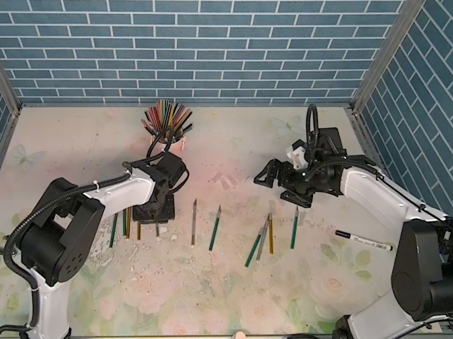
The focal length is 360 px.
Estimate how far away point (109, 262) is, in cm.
89.2
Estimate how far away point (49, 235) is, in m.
0.524
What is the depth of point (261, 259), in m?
0.898
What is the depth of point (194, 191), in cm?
101.9
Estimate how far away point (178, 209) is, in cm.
97.9
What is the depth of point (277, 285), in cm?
86.3
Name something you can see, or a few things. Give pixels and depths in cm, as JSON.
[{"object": "dark green carving knife", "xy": [254, 247], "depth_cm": 91.5}, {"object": "silver carving knife", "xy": [260, 247], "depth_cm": 91.6}, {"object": "green knife left row", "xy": [219, 210], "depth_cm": 98.3}, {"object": "yellow carving knife", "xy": [272, 222], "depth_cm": 95.7}]
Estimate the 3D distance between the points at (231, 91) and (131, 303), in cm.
73.9
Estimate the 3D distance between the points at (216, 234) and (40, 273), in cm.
50.8
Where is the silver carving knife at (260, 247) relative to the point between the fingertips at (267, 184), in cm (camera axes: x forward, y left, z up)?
-0.5, 1.9, -15.9
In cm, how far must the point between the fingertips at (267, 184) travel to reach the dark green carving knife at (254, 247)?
16.2
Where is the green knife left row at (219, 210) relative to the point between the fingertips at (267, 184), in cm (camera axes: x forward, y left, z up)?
6.2, 11.5, -7.9
